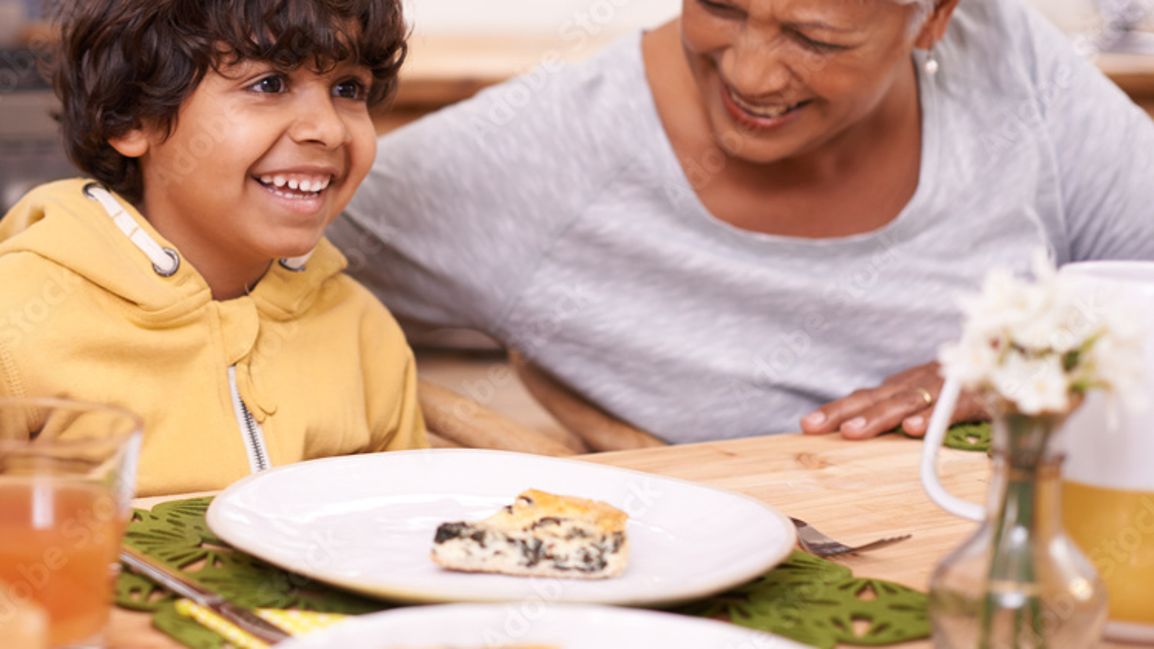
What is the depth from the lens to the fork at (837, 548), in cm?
93.1
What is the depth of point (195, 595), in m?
0.801
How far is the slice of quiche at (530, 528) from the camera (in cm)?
84.7
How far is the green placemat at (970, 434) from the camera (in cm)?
123.6
